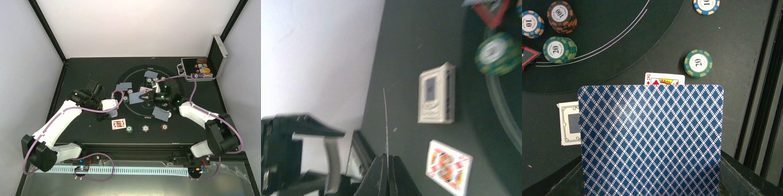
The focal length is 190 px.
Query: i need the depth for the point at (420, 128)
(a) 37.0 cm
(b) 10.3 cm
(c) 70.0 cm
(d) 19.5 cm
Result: a
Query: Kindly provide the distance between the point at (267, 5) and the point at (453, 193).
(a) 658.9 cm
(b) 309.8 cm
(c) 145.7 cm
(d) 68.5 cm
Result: d
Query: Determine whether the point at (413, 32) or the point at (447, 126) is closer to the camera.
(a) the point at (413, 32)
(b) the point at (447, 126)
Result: b
